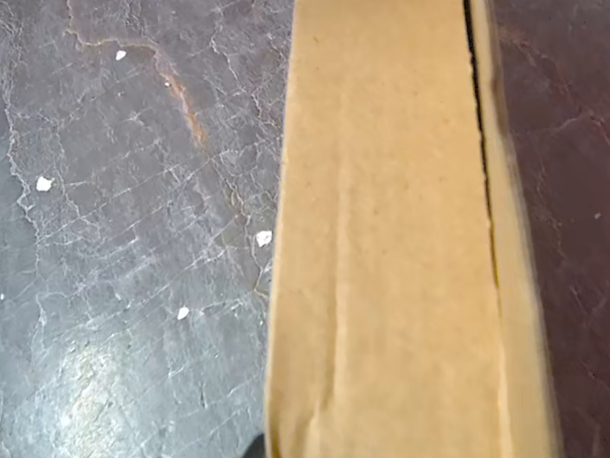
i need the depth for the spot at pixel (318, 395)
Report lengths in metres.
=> It's 0.093m away.
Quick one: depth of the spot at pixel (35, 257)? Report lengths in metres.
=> That's 0.287m.
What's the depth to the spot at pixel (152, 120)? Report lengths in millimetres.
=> That's 310mm.
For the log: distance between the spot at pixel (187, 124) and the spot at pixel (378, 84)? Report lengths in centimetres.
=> 20.3cm
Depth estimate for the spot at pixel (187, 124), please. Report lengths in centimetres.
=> 30.5cm.
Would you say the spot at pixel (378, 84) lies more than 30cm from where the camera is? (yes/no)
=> no
